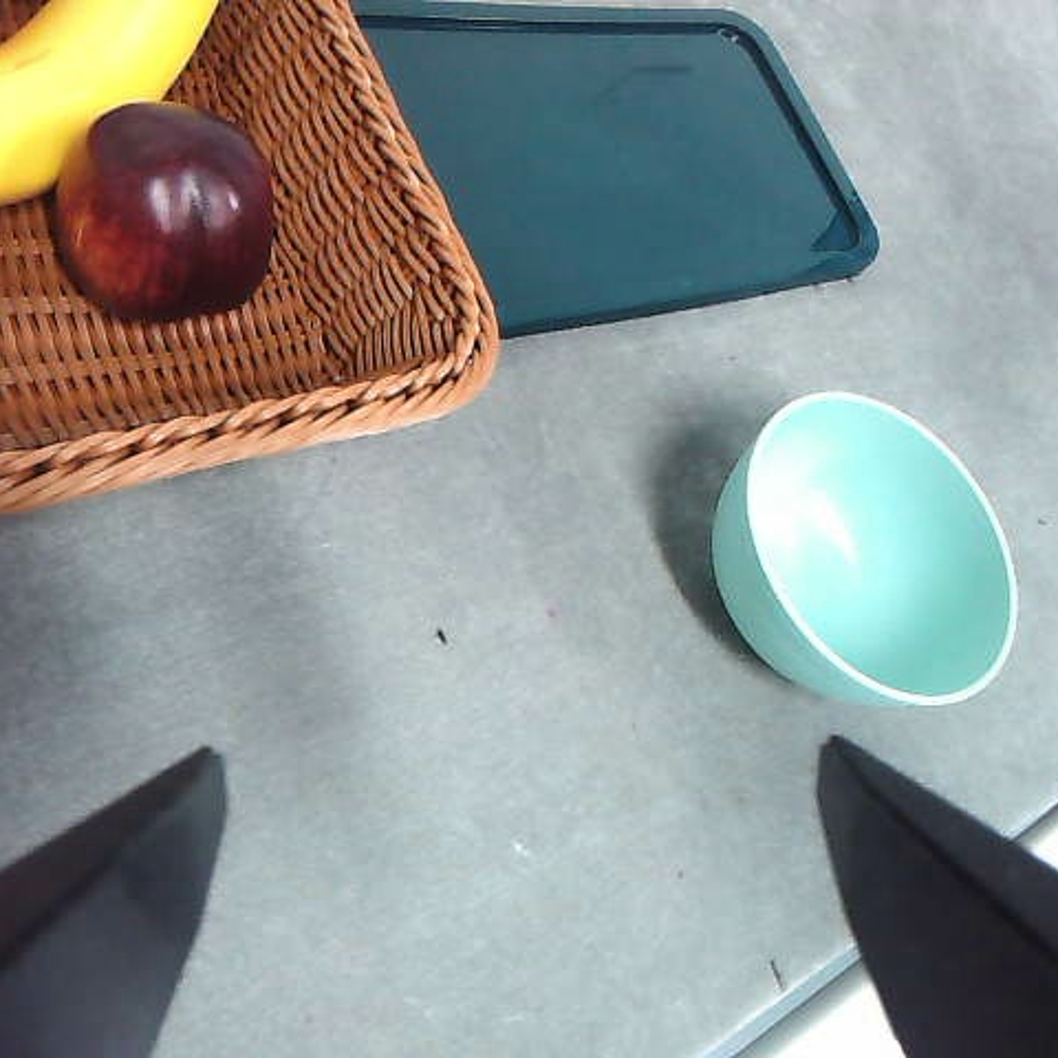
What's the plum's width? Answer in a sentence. Measured across, the plum comes to 2.4 inches.
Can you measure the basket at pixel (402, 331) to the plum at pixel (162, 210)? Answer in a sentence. In the real scene, the basket and the plum are separated by 3.2 inches, point to point.
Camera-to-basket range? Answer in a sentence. The camera is separated from the basket by 12.8 inches.
